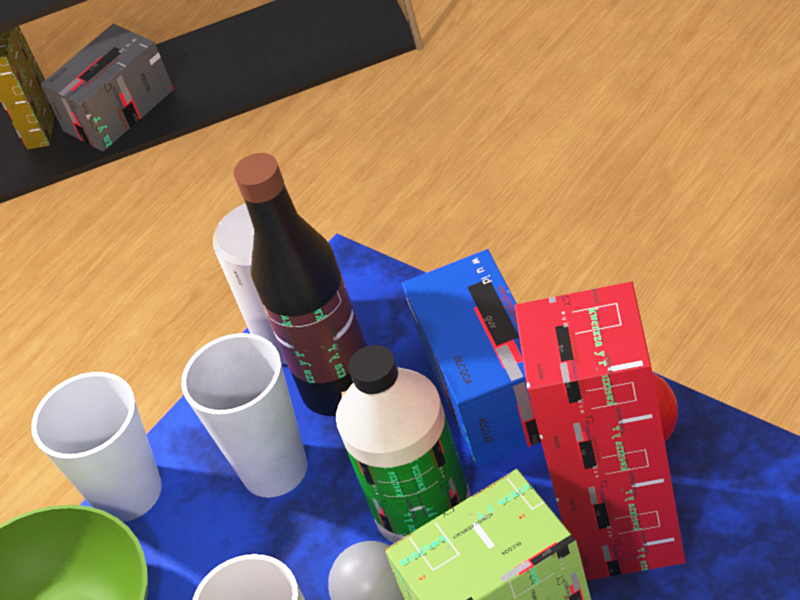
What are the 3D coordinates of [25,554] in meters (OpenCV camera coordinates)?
(-0.268, 0.182, 1.249)

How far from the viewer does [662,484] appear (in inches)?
42.75

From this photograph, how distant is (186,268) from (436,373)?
1.080 m

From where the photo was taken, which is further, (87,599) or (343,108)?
(343,108)

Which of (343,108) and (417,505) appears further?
(343,108)

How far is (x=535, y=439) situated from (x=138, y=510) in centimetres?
29.4

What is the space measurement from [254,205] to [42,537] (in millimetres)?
296

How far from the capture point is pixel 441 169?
2330 millimetres

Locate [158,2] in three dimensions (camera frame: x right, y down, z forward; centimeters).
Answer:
(-37.6, -46.3, 271.7)

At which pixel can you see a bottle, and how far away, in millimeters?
(299, 288), 1198 millimeters

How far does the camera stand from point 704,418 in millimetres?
1227

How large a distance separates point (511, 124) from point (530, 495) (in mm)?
1394

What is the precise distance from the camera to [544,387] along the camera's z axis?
1.008 meters

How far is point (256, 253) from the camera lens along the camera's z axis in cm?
119.7

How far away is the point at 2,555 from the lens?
1.244 meters

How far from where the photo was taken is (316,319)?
4.010 ft

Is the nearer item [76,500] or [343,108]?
[76,500]

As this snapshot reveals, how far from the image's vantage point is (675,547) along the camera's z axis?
3.733 feet
